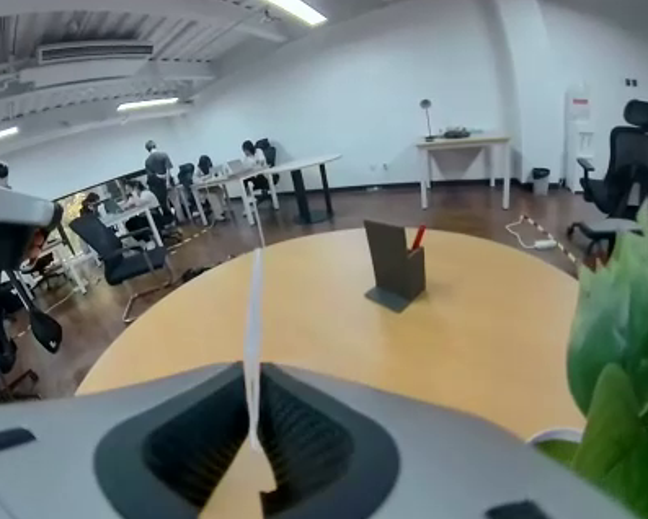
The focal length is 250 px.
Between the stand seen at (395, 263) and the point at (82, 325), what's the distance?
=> ~2.79 m
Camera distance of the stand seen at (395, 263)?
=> Close to 0.44 m.
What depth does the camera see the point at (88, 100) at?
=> About 2.60 m from the camera.
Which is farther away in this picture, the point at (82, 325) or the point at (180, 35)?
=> It would be the point at (180, 35).
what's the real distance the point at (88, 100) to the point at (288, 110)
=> About 3.88 m, straight-line.
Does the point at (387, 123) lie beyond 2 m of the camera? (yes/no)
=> yes
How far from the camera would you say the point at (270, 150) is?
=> Looks like 4.08 m.
